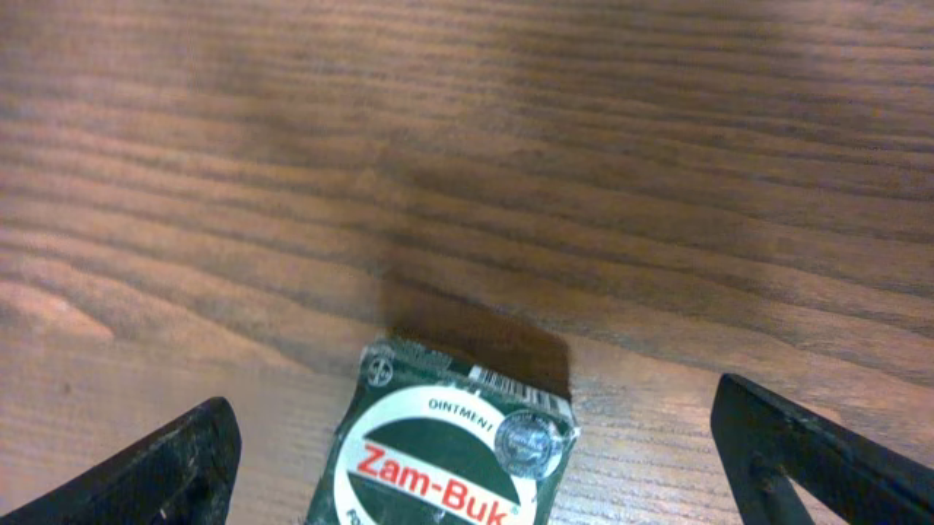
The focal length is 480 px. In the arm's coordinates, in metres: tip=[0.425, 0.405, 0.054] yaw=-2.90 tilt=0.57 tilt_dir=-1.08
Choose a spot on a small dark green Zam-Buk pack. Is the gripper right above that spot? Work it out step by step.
Small dark green Zam-Buk pack: at (456, 439)
Where the gripper would land: (482, 404)
Gap right in the picture ≈ -0.007 m
Gap up in the picture ≈ -0.010 m
Picture right, in the arm's axes = (cos(yaw), sin(yaw)) = (cos(-2.90), sin(-2.90)) = (-0.971, -0.239)
Picture up, in the arm's axes = (-sin(yaw), cos(yaw)) = (0.239, -0.971)
Move = gap right × picture right + gap up × picture up = -0.007 × (-0.971, -0.239) + (-0.010) × (0.239, -0.971) = (0.004, 0.011) m
Target = tip + move = (0.425, 0.405) + (0.004, 0.011) = (0.429, 0.416) m
Distance to move = √(0.004² + 0.011²) = 0.012 m
Lined up (within 0.02 m)? 0.012 < 0.02, so yes
